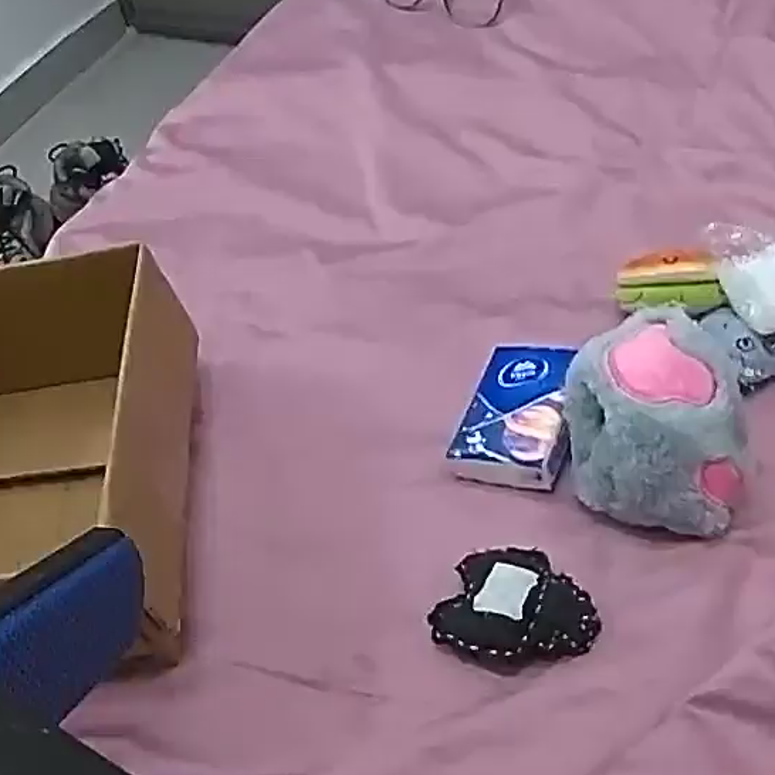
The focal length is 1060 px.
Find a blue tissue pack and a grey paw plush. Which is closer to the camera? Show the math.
Blue tissue pack: at (514, 426), depth: about 50.3 cm
Grey paw plush: at (656, 426), depth: about 43.0 cm
Comparison: 43.0 < 50.3
Closer to the camera: grey paw plush
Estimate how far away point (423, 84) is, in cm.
76.1
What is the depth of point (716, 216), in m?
0.626
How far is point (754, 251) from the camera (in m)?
0.543
